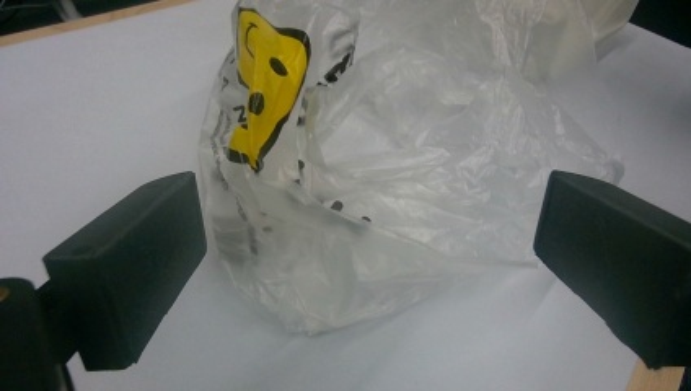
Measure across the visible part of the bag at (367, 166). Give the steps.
True size ≈ 30.5 cm
Opposite edges: (201, 166), (623, 166)
Size in the image = 623 − 201 = 422 px
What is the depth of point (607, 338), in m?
0.230
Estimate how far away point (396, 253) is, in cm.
19.2
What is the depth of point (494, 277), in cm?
24.5
